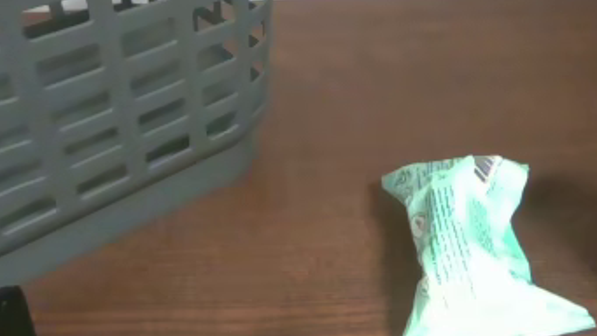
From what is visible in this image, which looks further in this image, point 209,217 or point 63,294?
point 209,217

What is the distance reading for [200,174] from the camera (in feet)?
1.119

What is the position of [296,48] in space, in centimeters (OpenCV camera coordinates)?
(-0.1, -10.8, 50.3)

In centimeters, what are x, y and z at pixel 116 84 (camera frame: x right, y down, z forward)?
(-8.2, -3.8, 25.8)

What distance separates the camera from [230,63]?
0.302 m

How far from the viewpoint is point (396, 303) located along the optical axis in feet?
0.941

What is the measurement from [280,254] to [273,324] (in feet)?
0.146

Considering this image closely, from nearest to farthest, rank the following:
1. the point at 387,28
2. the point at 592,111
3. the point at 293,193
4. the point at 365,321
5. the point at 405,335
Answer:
the point at 405,335, the point at 365,321, the point at 293,193, the point at 592,111, the point at 387,28

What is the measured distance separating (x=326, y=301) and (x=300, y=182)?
92 millimetres

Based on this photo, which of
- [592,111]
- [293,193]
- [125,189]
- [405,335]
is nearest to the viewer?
[405,335]

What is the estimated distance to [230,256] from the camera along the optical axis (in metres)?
0.318

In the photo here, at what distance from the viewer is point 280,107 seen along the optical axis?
430mm

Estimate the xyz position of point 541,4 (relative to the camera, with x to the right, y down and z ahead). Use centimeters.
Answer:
(25.0, -16.8, 55.6)

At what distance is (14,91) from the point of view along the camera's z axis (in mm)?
242

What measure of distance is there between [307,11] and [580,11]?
27.5cm

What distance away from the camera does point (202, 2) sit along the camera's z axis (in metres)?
0.265

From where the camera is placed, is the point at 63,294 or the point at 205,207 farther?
the point at 205,207

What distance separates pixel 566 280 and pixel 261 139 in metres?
0.212

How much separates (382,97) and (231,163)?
141 millimetres

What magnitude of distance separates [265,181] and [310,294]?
0.094 meters

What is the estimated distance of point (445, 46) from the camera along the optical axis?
0.493m

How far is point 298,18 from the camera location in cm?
55.3

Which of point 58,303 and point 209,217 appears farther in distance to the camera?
point 209,217
